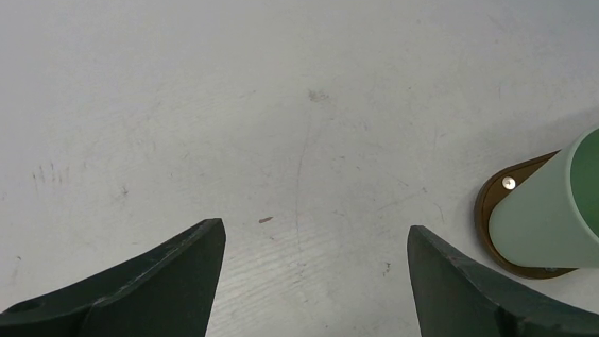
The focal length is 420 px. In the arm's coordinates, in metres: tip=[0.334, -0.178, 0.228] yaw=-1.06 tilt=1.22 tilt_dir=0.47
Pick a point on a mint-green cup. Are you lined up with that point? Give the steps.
Mint-green cup: pixel (593, 211)
Where the gripper would land if lowered straight down: (299, 287)
Error right in the picture ≈ 0.218 m
Error up in the picture ≈ 0.052 m
Picture right, in the arm's axes = (cos(yaw), sin(yaw)) = (cos(-1.06), sin(-1.06)) = (0.489, -0.872)
Picture up, in the arm's axes = (-sin(yaw), cos(yaw)) = (0.872, 0.489)
Move = error right · picture right + error up · picture up = 0.218 · (0.489, -0.872) + 0.052 · (0.872, 0.489) = (0.152, -0.165) m
New position = tip + move = (0.334, -0.178) + (0.152, -0.165) = (0.486, -0.343) m
Distance to move = √(0.152² + (-0.165)²) = 0.224 m
Lined up (within 0.02 m)? 0.224 ≥ 0.02, so no
